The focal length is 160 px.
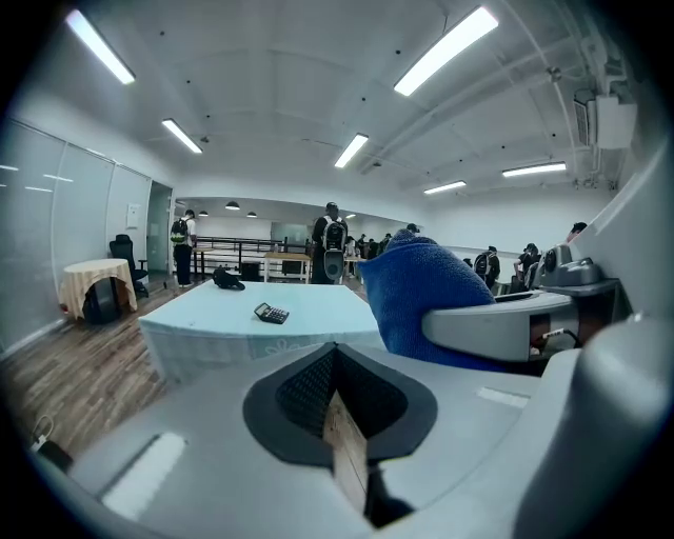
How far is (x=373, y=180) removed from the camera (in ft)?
14.933

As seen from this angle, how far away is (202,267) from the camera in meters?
3.202

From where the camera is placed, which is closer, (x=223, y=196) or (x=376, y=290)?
(x=376, y=290)

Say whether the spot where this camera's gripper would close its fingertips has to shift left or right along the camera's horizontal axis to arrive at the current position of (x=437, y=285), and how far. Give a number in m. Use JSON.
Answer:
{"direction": "right", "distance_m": 0.067}

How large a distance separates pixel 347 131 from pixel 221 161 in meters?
3.251

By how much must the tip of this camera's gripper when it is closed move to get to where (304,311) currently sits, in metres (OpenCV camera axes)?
(-0.171, 0.184, 0.709)

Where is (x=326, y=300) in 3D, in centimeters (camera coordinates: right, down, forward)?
(-5.6, 22.2, 102.1)

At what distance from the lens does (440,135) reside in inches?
89.17

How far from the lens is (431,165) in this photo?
3330 millimetres

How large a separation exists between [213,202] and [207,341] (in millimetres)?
6719

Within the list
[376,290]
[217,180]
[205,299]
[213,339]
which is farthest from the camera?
[217,180]

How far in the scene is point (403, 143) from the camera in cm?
282.2

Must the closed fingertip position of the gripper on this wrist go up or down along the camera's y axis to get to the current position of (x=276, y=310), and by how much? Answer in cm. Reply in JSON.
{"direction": "down", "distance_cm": 15.8}

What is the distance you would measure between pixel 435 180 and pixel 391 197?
4.852 ft

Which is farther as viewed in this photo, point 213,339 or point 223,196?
point 223,196

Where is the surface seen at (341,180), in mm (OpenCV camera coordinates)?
(180, -2506, 4277)

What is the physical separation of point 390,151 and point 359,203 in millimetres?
1729

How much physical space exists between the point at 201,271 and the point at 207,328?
12.754 ft

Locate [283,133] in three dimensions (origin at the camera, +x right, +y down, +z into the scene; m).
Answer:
(-1.169, -3.029, 2.875)

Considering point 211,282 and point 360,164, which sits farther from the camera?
point 360,164

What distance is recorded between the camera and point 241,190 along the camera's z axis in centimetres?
355.5

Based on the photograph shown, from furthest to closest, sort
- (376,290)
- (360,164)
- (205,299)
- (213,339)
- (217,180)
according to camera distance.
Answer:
(360,164)
(217,180)
(205,299)
(213,339)
(376,290)

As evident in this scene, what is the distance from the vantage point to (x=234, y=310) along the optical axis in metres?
0.706

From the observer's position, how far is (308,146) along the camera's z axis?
11.074 feet

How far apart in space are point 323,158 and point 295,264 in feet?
10.200

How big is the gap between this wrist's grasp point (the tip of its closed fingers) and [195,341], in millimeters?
729

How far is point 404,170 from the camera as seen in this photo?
12.872 ft
